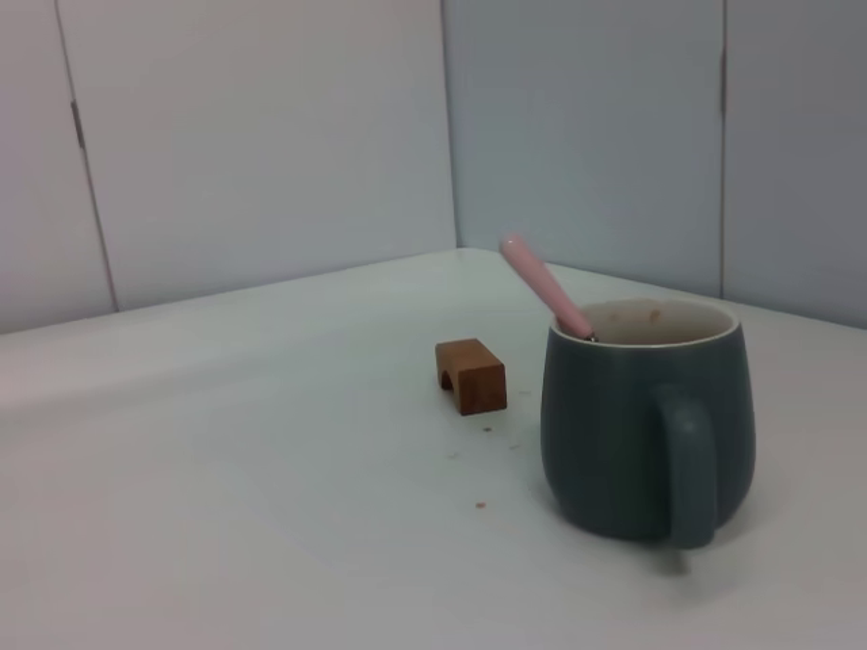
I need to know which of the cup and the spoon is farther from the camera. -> the spoon
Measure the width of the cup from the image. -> roughly 8.5 cm
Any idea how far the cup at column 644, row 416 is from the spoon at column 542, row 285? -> roughly 7.8 cm
